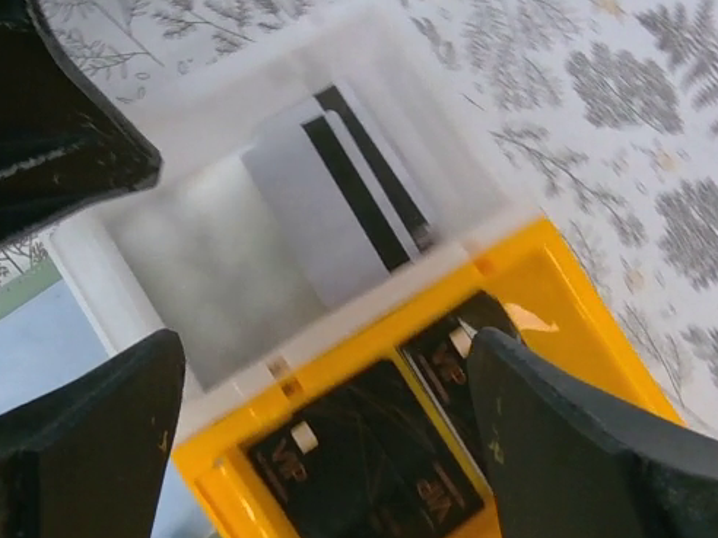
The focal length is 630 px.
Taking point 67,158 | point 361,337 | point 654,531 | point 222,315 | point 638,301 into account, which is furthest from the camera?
point 638,301

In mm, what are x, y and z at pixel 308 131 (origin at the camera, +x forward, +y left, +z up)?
(312, 25, 68)

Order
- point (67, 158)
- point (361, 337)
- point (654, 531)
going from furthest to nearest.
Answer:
point (361, 337)
point (67, 158)
point (654, 531)

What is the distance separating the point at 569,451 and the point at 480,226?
170mm

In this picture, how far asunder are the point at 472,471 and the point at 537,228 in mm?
125

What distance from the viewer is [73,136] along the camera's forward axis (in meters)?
0.179

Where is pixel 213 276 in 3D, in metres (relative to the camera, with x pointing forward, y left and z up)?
(0.309, 0.072, -0.004)

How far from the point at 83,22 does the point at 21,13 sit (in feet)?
0.675

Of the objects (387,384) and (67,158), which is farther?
(387,384)

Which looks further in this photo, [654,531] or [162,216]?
[162,216]

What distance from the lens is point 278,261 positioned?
1.035 feet

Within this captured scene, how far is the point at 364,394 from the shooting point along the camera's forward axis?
11.98 inches

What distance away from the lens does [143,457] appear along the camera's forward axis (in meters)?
0.117

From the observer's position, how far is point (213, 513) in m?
0.254

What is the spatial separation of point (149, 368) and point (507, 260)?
0.538 feet

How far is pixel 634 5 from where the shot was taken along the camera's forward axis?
1.239 feet

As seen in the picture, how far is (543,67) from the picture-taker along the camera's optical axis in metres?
0.360

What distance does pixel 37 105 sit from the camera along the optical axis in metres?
0.164

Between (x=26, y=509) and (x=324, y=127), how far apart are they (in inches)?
10.25

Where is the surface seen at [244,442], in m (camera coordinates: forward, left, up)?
(0.265, 0.049, -0.073)

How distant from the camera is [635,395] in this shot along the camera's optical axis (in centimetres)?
25.2

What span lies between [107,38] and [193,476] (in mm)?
224

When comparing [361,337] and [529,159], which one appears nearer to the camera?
[361,337]
